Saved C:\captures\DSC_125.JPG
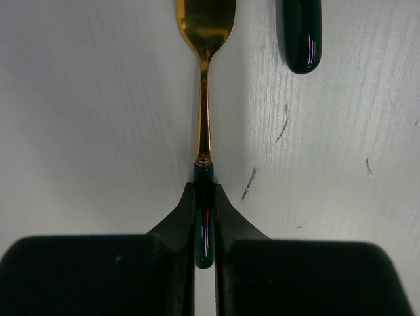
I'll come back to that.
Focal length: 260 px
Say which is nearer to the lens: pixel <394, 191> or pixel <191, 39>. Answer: pixel <191, 39>
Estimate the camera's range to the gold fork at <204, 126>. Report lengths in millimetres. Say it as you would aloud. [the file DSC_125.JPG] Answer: one hundred twenty-six millimetres
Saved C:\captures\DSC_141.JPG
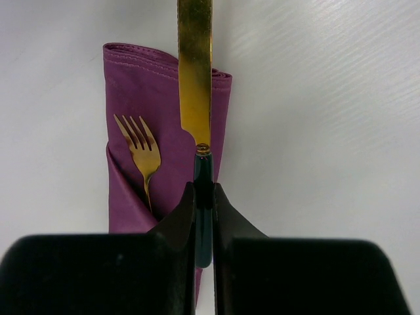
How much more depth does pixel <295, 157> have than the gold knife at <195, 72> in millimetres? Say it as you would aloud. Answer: fifty-six millimetres
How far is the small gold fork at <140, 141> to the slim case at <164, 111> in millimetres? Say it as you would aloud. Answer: thirty-two millimetres
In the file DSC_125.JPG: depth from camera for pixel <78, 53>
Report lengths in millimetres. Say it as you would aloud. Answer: one hundred sixteen millimetres
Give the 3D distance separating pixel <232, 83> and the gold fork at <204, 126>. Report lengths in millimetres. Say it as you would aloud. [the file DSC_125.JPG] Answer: twenty-four millimetres
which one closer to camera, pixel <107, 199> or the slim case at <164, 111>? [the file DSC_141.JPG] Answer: the slim case at <164, 111>
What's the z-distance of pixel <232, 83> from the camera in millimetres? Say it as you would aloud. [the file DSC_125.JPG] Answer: one hundred nineteen millimetres
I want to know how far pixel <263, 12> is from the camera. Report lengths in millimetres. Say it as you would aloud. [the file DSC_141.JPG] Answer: one hundred forty-two millimetres
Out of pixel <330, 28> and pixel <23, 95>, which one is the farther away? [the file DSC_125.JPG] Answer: pixel <23, 95>
